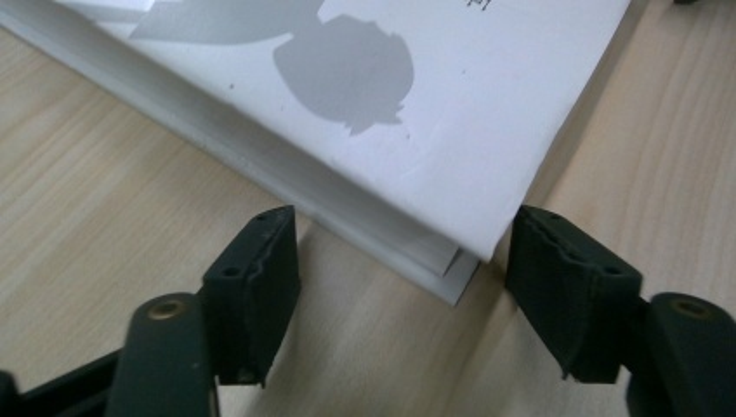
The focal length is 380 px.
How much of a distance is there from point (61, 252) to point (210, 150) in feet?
0.173

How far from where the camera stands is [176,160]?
123 mm

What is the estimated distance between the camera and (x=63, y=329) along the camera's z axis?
0.102m

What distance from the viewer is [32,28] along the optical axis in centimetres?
14.2

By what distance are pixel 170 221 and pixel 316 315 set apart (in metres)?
0.054

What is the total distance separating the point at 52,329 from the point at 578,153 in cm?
16.6

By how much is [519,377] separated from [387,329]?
3.7cm

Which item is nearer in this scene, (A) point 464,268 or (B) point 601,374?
(B) point 601,374

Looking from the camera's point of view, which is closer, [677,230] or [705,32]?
[677,230]

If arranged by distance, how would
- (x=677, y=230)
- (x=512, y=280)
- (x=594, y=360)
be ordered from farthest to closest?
(x=677, y=230)
(x=512, y=280)
(x=594, y=360)

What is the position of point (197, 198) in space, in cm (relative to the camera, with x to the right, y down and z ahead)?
(-5.4, -0.3, 11.8)

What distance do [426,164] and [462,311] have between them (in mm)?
53

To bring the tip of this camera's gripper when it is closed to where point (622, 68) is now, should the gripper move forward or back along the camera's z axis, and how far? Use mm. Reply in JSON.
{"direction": "forward", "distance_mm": 27}

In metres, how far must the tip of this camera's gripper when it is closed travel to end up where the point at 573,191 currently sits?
0.058

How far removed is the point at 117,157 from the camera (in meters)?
0.124

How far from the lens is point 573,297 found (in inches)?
2.62

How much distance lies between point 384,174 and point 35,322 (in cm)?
10.7

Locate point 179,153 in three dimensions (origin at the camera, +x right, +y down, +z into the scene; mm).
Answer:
(-62, -18, 124)

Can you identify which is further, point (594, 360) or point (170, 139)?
point (170, 139)

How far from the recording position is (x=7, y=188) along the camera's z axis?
0.389 feet

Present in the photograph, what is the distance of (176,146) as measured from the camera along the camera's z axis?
125mm

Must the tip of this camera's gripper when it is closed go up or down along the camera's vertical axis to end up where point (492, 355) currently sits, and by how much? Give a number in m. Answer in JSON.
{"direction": "down", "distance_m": 0.032}

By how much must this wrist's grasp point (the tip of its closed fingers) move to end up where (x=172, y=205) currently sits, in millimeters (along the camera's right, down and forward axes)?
(-70, -8, 3)

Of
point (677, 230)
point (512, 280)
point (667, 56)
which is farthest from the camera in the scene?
point (667, 56)

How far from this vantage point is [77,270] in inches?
4.27

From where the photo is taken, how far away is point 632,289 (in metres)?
0.060

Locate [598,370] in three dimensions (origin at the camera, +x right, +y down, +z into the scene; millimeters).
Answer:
(40, 28, 66)
